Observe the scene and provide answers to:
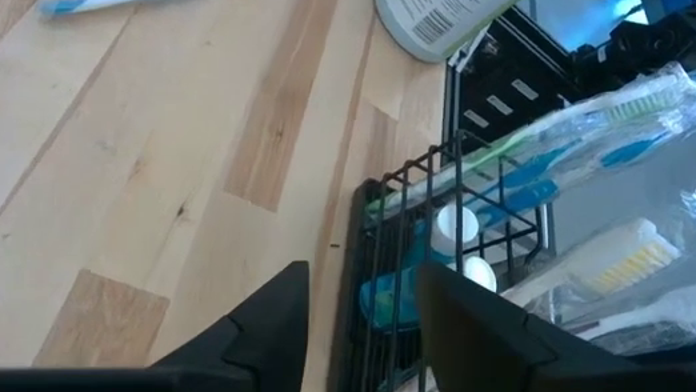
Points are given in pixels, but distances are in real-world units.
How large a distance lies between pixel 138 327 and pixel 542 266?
0.189m

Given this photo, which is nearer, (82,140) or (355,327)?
(82,140)

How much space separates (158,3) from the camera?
286 mm

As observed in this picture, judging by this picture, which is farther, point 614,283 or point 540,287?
point 540,287

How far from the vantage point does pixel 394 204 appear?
293 mm

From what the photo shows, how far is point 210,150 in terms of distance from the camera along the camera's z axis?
0.270 m

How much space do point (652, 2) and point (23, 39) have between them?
509.3 centimetres

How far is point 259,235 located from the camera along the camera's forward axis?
27.0 centimetres

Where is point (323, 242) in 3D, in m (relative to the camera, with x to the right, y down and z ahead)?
(-0.017, 0.032, 0.296)

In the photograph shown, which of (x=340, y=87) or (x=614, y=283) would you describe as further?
(x=340, y=87)

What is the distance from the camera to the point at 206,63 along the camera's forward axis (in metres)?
0.293

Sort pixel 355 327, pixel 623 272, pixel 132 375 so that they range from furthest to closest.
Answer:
pixel 355 327 > pixel 623 272 > pixel 132 375

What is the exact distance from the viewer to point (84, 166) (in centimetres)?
22.3

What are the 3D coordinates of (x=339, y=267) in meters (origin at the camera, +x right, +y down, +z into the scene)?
(-0.006, 0.049, 0.297)

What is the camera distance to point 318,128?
0.331 m

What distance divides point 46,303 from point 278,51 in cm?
23.3

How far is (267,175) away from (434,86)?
0.769 feet

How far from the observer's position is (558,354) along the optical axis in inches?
2.43

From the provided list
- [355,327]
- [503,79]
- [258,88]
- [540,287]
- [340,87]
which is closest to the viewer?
[540,287]

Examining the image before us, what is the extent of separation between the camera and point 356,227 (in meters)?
0.313

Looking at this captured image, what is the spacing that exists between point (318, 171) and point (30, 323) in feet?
0.634

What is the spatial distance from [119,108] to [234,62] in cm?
9.2

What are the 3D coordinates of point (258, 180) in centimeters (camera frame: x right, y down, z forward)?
(-6.0, -1.0, 28.3)
